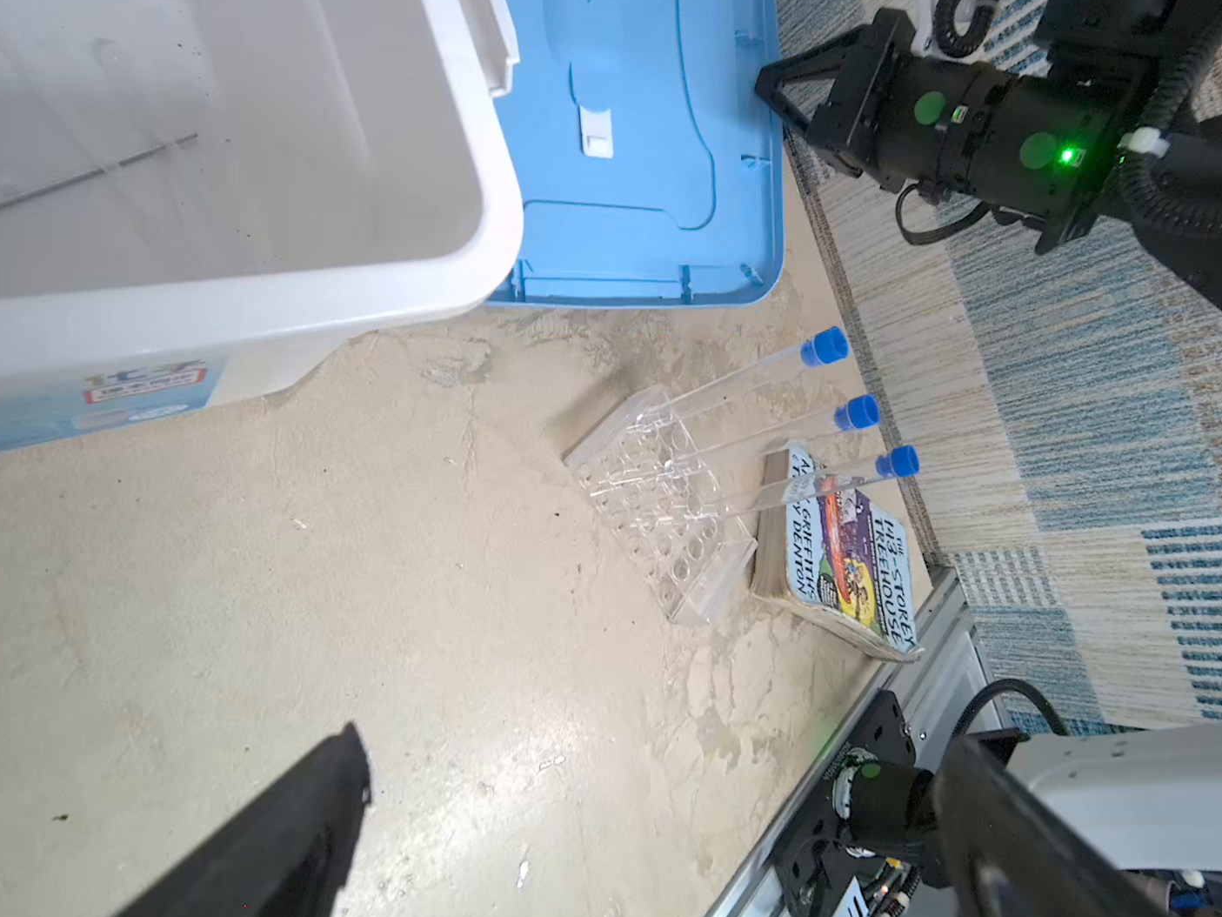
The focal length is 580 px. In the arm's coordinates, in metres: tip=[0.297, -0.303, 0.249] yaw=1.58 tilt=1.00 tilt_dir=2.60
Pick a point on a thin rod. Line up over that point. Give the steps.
Thin rod: pixel (31, 195)
Where the gripper would land: (320, 701)
Error right in the picture: about -0.134 m
Error up in the picture: about 0.180 m
Picture right, in the arm's axes = (cos(yaw), sin(yaw)) = (cos(1.58), sin(1.58)) = (-0.009, 1.000)
Picture up, in the arm's axes = (-sin(yaw), cos(yaw)) = (-1.000, -0.009)
Move = error right * picture right + error up * picture up = -0.134 * (-0.009, 1.000) + 0.180 * (-1.000, -0.009) = (-0.179, -0.136) m
Goal = tip + move = (0.297, -0.303) + (-0.179, -0.136) = (0.118, -0.439) m
Length of the move = sqrt((-0.179)^2 + (-0.136)^2) = 0.225 m
Lined up already (within 0.02 m)? 0.225 >= 0.02, so no
